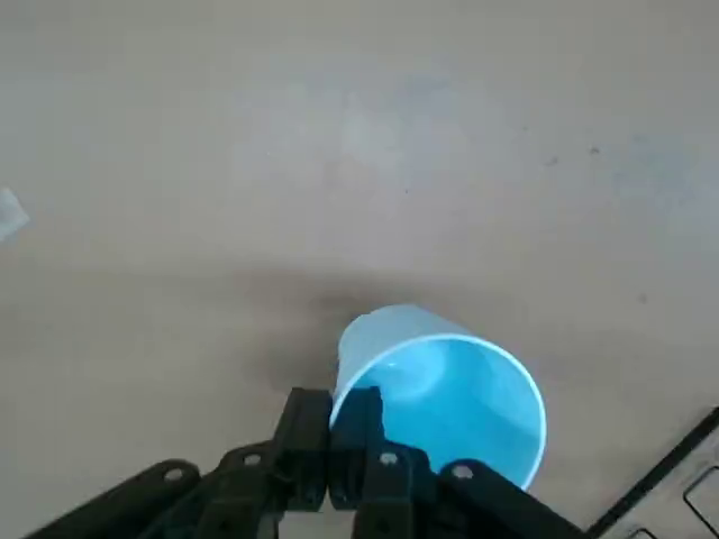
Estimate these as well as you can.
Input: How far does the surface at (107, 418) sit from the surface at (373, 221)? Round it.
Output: About 29 centimetres.
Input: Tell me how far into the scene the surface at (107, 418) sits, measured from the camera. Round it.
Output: About 38 centimetres.
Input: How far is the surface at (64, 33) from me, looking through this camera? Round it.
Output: About 33 centimetres.
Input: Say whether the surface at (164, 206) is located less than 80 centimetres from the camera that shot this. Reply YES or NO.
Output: YES.
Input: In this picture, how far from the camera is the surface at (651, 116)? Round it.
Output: About 35 centimetres.
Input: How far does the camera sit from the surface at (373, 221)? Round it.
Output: About 36 centimetres.
